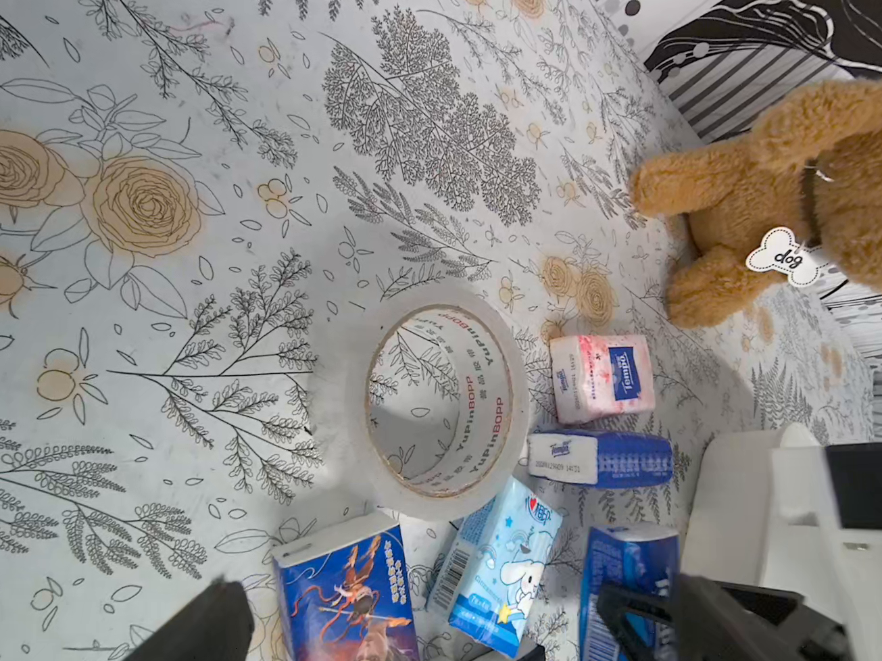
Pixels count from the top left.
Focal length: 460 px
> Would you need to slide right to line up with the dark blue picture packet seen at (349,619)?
No.
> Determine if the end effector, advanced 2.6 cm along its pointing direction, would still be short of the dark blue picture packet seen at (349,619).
Yes.
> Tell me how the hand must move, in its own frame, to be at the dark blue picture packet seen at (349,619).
Left: 4.0 cm; down: 8.7 cm; forward: 5.3 cm.
